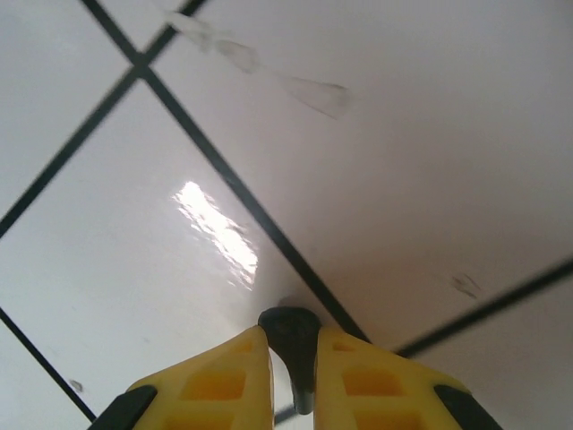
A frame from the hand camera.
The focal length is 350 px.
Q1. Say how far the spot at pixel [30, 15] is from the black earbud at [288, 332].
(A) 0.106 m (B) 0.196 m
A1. (A) 0.106 m

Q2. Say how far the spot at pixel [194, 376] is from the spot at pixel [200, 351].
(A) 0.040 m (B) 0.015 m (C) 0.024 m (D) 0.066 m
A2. (A) 0.040 m

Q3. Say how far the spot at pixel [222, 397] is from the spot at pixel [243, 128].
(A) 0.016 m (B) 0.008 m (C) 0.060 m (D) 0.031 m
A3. (C) 0.060 m

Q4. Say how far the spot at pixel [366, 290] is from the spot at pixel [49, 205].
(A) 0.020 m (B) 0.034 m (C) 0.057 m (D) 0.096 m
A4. (D) 0.096 m

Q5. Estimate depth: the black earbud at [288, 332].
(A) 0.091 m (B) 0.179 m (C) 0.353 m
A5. (A) 0.091 m

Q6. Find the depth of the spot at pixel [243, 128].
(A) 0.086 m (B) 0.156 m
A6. (A) 0.086 m

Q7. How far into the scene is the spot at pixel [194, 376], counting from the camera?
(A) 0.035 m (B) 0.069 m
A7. (B) 0.069 m

